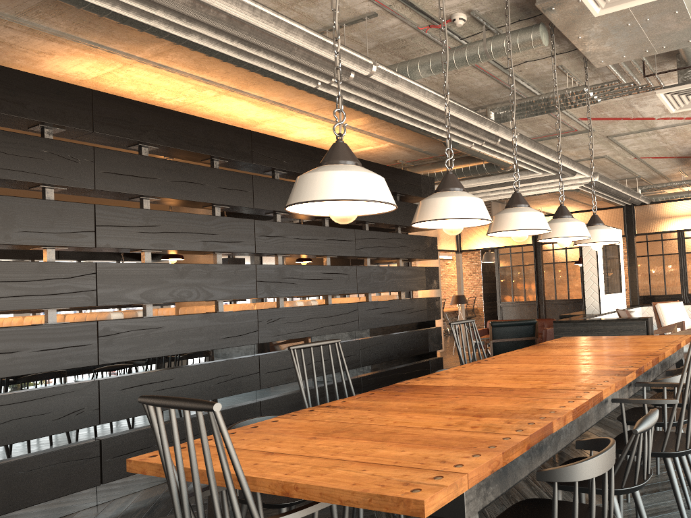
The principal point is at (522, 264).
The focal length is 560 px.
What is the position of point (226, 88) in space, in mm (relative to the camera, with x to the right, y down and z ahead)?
(-2518, -1495, 4748)

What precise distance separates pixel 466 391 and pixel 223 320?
2.84 metres

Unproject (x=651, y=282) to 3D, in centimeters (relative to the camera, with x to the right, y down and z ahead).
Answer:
(266, 38, 1166)

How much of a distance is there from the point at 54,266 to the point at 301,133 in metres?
3.14

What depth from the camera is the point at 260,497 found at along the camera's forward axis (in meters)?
1.81

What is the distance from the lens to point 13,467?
10.6 feet

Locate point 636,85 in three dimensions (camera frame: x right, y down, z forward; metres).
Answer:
(0.94, -1.50, 4.68)

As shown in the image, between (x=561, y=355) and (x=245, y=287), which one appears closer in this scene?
(x=561, y=355)

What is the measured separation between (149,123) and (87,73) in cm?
84

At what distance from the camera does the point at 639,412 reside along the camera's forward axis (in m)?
3.41

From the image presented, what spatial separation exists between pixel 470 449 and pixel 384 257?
16.0 feet

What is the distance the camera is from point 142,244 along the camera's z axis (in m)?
3.97

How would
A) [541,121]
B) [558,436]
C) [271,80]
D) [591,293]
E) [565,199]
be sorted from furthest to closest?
[565,199] → [591,293] → [541,121] → [271,80] → [558,436]

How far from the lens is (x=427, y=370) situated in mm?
6879

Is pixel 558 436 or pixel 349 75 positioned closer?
pixel 558 436

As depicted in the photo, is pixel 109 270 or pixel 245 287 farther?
pixel 245 287

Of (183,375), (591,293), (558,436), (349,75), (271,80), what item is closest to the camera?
(558,436)

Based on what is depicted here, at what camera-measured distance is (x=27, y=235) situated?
3.37 metres

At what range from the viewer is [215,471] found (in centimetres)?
159

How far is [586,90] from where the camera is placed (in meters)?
4.73

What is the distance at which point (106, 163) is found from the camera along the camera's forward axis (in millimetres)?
3790

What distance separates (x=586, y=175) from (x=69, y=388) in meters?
5.76

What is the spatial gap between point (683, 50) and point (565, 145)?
3.44 meters
